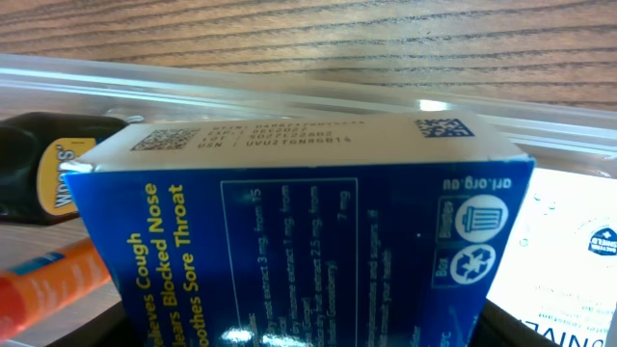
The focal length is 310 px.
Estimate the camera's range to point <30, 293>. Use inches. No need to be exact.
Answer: roughly 6 in
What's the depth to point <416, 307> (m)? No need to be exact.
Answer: roughly 0.06 m
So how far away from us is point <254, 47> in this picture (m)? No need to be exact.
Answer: roughly 0.18 m
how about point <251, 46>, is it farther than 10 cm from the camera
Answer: yes
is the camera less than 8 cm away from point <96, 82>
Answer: no
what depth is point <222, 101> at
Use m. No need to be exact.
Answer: roughly 0.19 m
